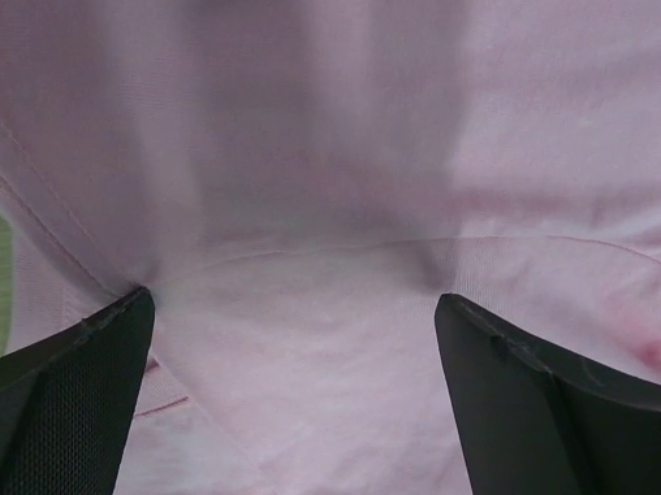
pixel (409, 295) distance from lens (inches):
6.6
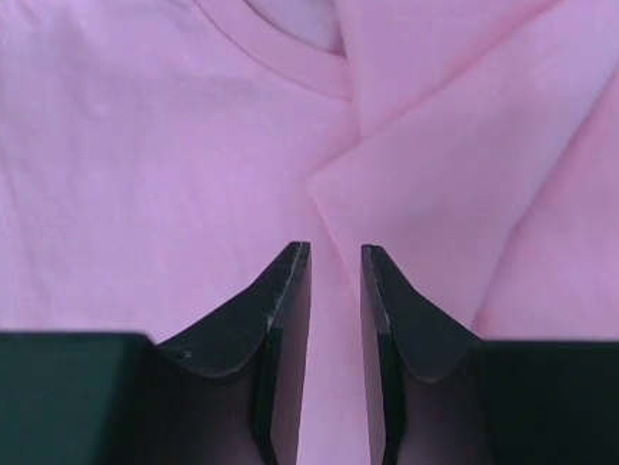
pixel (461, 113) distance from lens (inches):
9.2
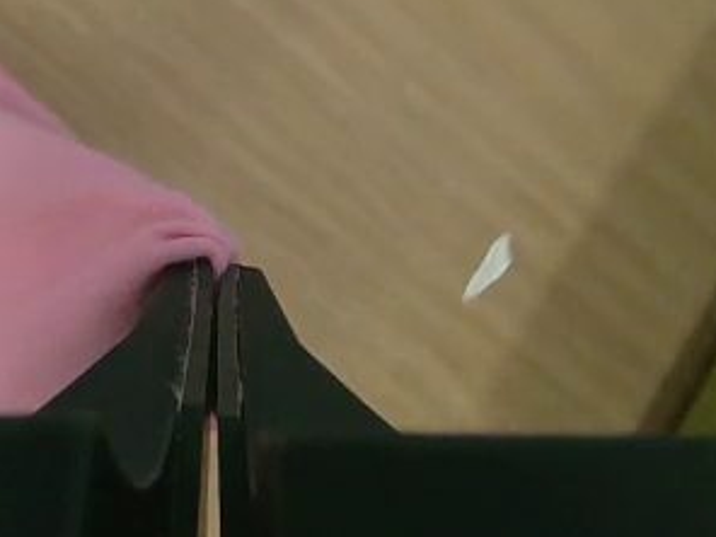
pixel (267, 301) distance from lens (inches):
5.1
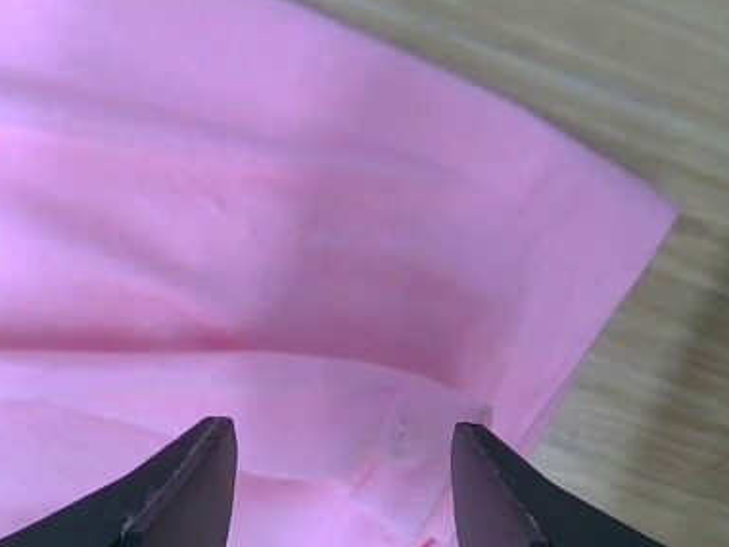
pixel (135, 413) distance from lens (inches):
8.3
